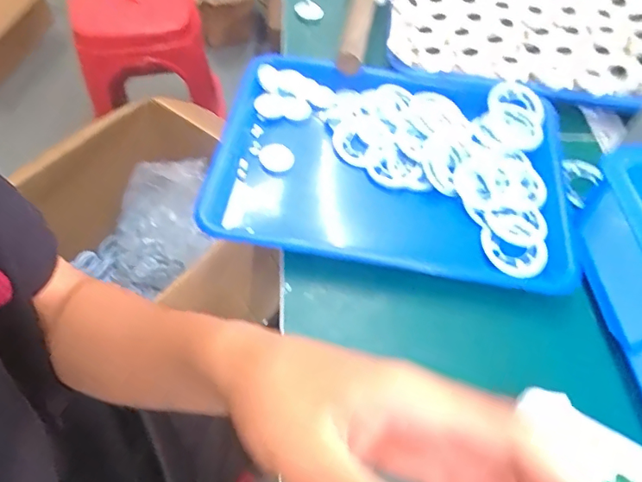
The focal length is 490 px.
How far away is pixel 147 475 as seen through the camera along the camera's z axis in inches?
18.50

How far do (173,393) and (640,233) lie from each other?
34.5 centimetres

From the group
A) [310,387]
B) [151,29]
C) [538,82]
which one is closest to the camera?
[310,387]

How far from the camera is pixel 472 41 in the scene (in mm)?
561

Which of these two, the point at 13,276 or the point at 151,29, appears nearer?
the point at 13,276

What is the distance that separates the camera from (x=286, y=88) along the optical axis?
53.6 centimetres

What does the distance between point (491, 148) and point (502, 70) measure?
0.384 feet

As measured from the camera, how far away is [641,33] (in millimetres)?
587

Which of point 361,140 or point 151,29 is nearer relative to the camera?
point 361,140

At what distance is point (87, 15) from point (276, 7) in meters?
0.674

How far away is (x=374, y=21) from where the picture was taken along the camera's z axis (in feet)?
1.960

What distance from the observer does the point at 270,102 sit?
534mm

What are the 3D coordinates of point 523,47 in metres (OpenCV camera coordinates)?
(0.239, -0.229, 0.575)

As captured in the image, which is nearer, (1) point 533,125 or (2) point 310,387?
(2) point 310,387

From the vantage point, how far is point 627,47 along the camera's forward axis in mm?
587

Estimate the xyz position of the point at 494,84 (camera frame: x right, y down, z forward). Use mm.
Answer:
(188, -170, 528)

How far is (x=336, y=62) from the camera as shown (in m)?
0.541

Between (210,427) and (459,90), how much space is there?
1.721 ft

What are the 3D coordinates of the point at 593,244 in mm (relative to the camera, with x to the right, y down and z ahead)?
(239, 3, 426)

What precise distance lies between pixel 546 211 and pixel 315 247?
22.4 cm

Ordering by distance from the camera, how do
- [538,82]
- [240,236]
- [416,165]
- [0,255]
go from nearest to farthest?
[0,255] → [240,236] → [416,165] → [538,82]

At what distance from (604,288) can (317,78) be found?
36.2cm

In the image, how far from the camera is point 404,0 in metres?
0.597
